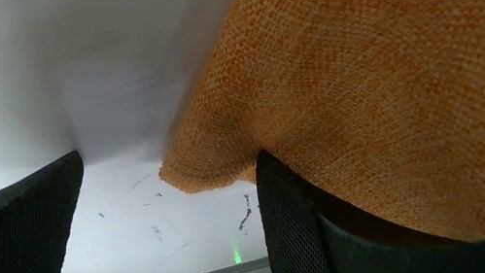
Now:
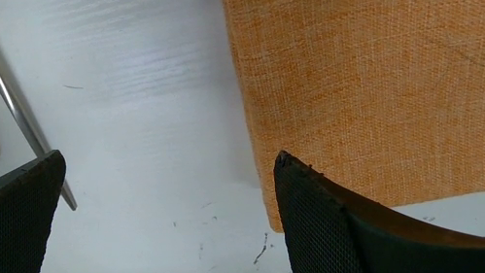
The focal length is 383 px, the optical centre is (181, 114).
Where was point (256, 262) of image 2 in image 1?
[241, 228]
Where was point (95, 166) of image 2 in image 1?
out of view
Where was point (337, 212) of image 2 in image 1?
on the gripper
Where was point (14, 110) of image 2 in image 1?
out of view
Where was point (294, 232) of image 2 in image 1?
on the gripper
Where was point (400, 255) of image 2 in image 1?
on the gripper
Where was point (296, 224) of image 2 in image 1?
on the gripper
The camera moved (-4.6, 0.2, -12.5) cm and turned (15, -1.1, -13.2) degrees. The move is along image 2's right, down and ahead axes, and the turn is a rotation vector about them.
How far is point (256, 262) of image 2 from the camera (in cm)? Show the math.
Same point in image 1: (241, 228)
Lens distortion: small
Without the rotation = (241, 228) rotated by (-15, 1.1, 13.2) degrees = (213, 363)
Shift in y = 363 - 262 = 101 px
Pixels from centre = 363 - 114 = 249 px
Depth = (focal length × move down - pixels from centre × move ahead) / shift = (383 × 0.2 - 249 × (-12.5)) / 101 = (76.6 - (-3112.5)) / 101 = 3189.1 / 101 = 31.6 cm
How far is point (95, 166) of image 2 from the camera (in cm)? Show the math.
Same point in image 1: out of view, so can't triangulate
Estimated depth ≈ 26.5 cm
